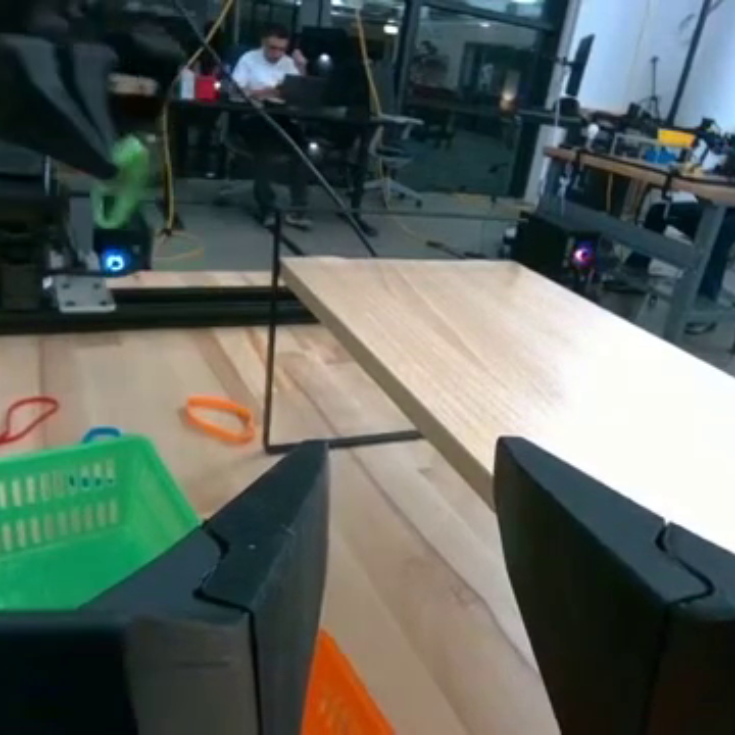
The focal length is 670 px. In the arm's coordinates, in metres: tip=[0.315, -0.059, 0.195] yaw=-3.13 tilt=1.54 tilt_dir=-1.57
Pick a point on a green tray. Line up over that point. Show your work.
Green tray: pixel (47, 521)
Going straight down, the gripper lands: below the picture
Error right in the picture ≈ -0.167 m
Error up in the picture ≈ 0.209 m
Picture right, in the arm's axes = (cos(yaw), sin(yaw)) = (cos(-3.13), sin(-3.13)) = (-1.000, -0.012)
Picture up, in the arm's axes = (-sin(yaw), cos(yaw)) = (0.012, -1.000)
Move = error right · picture right + error up · picture up = -0.167 · (-1.000, -0.012) + 0.209 · (0.012, -1.000) = (0.170, -0.207) m
Target = tip + move = (0.315, -0.059) + (0.170, -0.207) = (0.485, -0.266) m
Distance to move = √(0.170² + (-0.207)²) = 0.268 m
Lined up before the move (within 0.02 m)? 0.268 ≥ 0.02, so no
